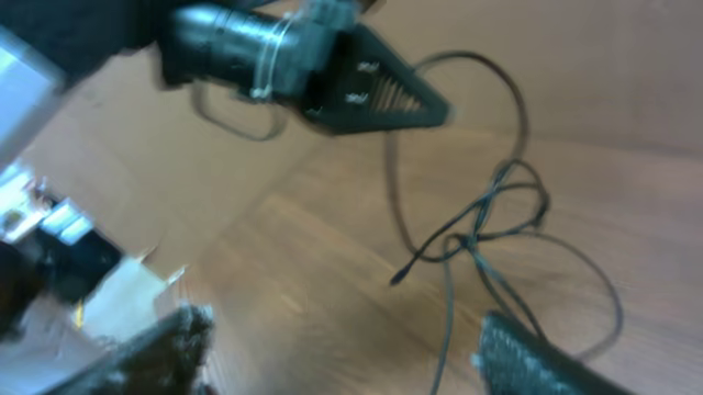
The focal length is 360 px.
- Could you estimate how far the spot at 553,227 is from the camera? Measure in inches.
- 20.8 inches.
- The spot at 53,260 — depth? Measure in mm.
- 3053 millimetres.
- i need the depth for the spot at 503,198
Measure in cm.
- 61.8 centimetres.
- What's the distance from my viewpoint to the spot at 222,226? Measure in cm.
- 99.9 centimetres.
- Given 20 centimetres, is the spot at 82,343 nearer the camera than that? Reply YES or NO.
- NO.
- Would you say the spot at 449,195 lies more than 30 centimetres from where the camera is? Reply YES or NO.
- YES.
